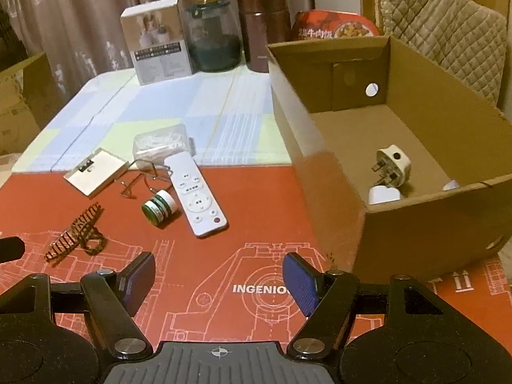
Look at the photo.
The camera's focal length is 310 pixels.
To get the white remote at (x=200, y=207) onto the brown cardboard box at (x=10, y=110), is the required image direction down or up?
Up.

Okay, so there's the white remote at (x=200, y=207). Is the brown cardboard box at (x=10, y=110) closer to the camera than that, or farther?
Farther.

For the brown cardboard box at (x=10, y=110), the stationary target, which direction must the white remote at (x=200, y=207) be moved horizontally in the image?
Left.

